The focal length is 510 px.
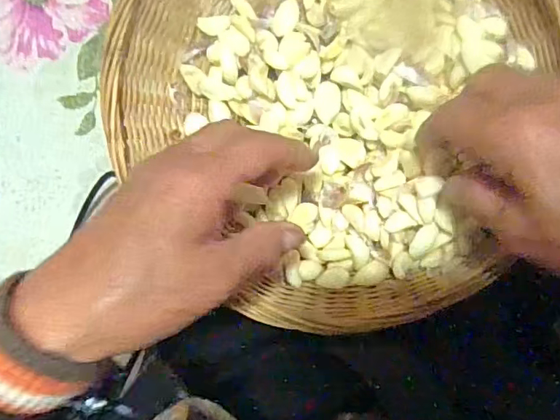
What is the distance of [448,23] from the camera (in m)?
0.28

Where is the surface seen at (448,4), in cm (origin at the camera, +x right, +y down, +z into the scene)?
(10.2, -12.3, 29.1)

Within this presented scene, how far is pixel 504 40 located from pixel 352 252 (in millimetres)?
148

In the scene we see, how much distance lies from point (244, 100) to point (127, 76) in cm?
6.9

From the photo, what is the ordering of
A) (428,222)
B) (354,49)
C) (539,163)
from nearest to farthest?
(539,163) < (428,222) < (354,49)

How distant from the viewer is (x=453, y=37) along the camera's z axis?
0.926 ft

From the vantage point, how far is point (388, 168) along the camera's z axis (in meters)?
0.29

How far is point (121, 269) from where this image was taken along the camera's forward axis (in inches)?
7.47

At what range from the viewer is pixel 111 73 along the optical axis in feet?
0.92

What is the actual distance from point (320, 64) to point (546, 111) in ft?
0.54

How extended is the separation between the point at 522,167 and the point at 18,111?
0.42 meters

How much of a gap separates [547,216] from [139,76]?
0.749 feet

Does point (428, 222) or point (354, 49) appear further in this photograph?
point (354, 49)

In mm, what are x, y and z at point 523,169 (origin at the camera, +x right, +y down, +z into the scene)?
(92, -15, 181)

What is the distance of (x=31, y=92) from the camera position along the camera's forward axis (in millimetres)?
445

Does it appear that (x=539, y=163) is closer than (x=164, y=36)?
Yes

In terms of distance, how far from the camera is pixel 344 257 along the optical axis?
0.30 metres

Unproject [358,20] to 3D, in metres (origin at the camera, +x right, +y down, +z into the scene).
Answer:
(0.050, -0.118, 0.307)

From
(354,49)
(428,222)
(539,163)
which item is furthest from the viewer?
(354,49)

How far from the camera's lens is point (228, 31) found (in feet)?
1.04

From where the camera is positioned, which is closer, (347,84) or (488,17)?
(488,17)

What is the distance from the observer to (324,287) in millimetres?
302
